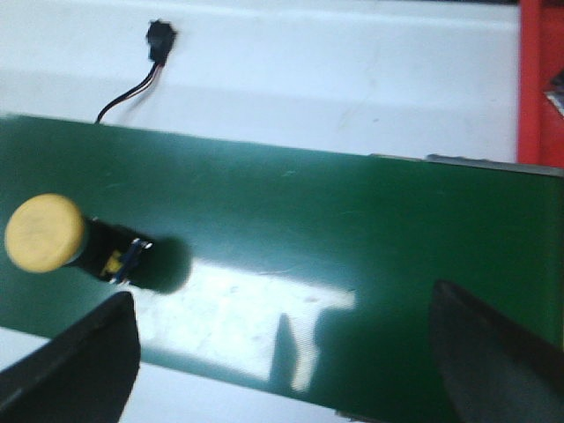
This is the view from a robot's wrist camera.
Prompt: Do we move right or left to line up with the yellow button?
Response: left

Prompt: how far till the fingertips are even with the yellow button
(in centimeters) Round it. Just the number.
Response: 8

